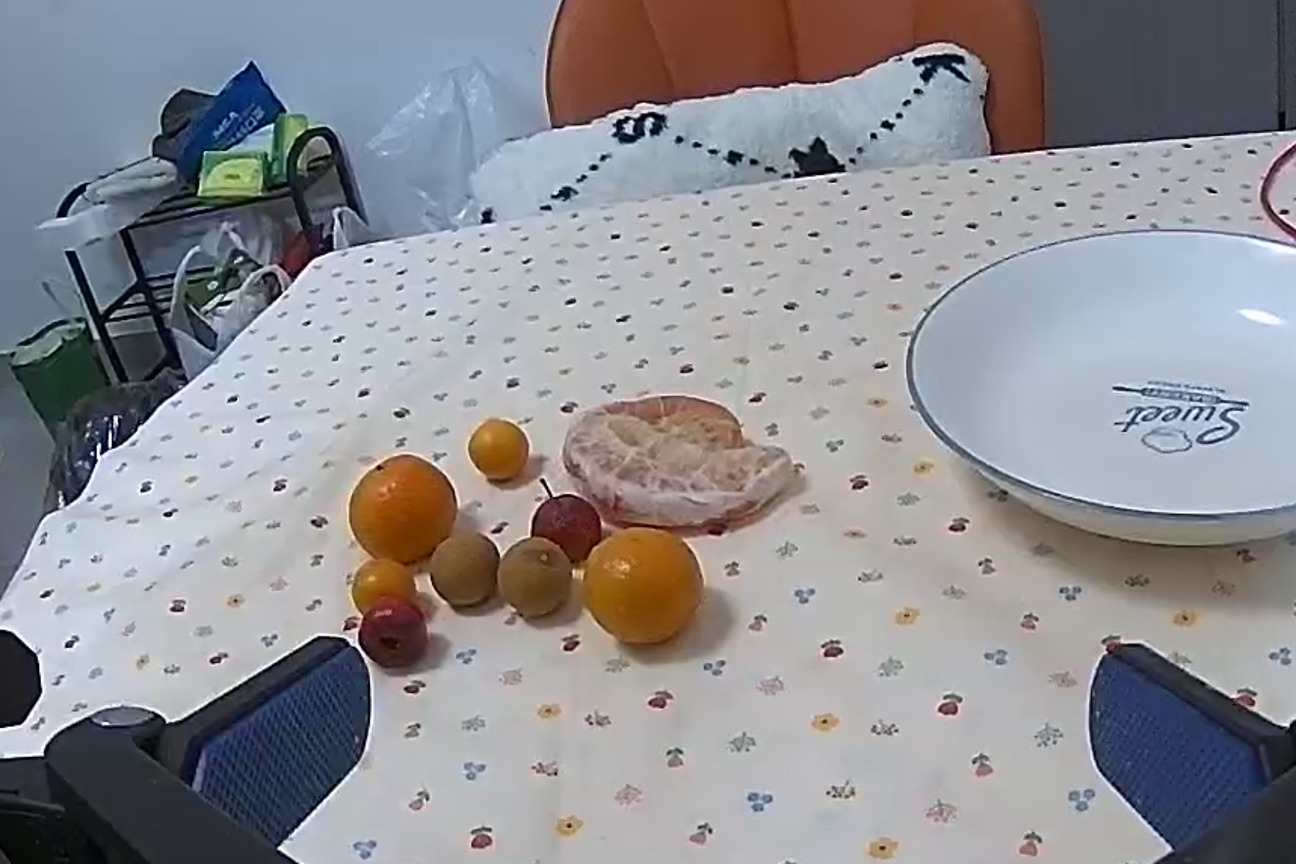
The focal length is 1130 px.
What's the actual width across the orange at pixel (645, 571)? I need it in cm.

3.8 cm

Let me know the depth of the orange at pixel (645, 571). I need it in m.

0.353 m

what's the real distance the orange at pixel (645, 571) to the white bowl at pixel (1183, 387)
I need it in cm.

22.8 cm

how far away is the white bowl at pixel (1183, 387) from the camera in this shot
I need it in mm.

425 mm

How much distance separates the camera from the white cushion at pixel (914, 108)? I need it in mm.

993 mm

